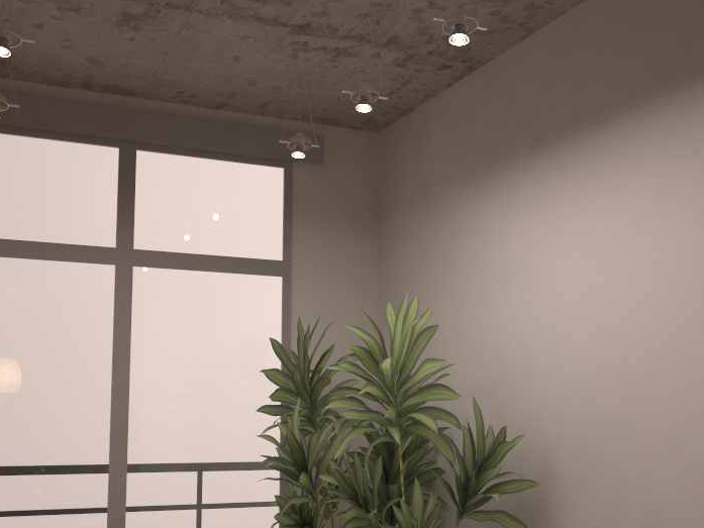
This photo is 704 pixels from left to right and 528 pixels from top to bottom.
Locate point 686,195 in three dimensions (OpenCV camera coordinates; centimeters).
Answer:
(126, -26, 341)

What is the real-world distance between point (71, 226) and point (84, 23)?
4.00 feet

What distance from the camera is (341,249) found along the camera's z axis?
18.8 feet

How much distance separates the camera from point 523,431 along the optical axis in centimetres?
421

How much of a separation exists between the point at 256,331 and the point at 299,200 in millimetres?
886

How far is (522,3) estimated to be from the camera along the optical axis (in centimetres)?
410

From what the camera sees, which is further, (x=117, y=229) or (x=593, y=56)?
(x=117, y=229)

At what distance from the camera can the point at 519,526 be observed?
3.84m

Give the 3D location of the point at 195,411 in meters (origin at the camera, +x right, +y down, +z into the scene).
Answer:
(-0.92, 0.86, 5.16)

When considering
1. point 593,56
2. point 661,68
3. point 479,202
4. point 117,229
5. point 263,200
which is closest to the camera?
point 661,68

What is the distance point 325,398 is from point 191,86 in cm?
192

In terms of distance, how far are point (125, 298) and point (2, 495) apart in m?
1.26

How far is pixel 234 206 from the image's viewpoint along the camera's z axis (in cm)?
546

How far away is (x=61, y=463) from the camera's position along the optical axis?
481cm

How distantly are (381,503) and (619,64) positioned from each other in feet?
7.46

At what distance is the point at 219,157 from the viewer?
17.9ft

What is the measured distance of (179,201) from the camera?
17.5 ft

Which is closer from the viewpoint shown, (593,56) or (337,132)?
(593,56)

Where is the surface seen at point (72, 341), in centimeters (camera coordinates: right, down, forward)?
(-156, 43, 494)

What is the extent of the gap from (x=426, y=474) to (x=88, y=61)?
2.79m

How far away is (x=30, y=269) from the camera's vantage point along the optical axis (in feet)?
16.1

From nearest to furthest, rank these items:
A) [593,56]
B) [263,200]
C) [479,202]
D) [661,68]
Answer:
[661,68], [593,56], [479,202], [263,200]

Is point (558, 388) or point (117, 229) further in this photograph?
point (117, 229)
